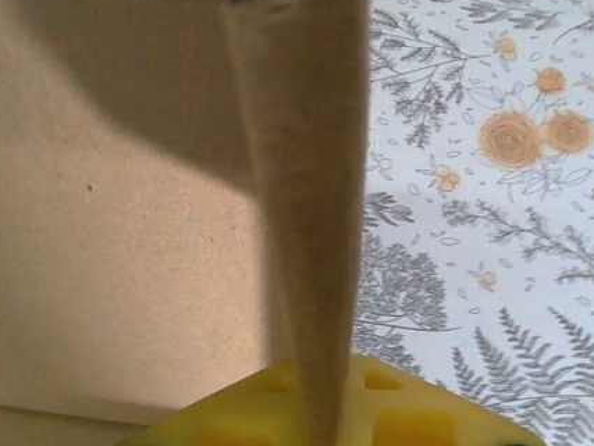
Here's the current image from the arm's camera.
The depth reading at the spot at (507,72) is 36.1 cm.
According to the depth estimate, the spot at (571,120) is 35.4 cm from the camera.
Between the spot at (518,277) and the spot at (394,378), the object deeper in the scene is the spot at (518,277).
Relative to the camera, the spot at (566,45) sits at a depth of 36.7 cm.
